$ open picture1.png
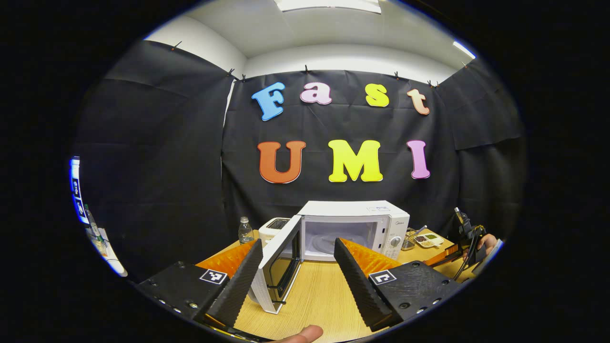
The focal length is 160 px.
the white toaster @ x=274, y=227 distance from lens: 53.7 centimetres
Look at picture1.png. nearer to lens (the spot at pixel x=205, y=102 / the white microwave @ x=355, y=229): The white microwave @ x=355, y=229
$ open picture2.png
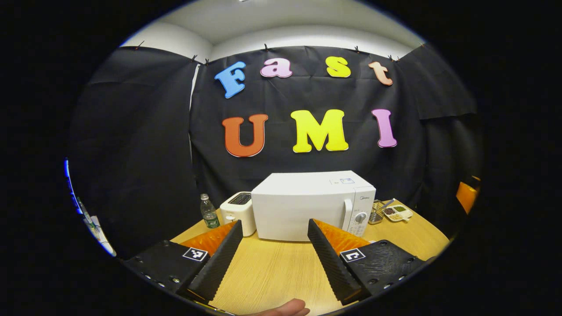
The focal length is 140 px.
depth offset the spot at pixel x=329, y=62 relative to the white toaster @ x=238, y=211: 28.9 centimetres
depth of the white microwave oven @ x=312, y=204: 37.0 centimetres
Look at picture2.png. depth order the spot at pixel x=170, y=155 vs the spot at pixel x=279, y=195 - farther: The spot at pixel x=170, y=155
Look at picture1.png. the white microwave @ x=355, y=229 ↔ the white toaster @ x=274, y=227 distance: 30.4 centimetres
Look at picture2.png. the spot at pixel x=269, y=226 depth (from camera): 41.3 centimetres
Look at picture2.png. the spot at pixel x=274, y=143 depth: 82.0 centimetres
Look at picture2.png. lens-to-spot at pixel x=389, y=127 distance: 67.9 centimetres
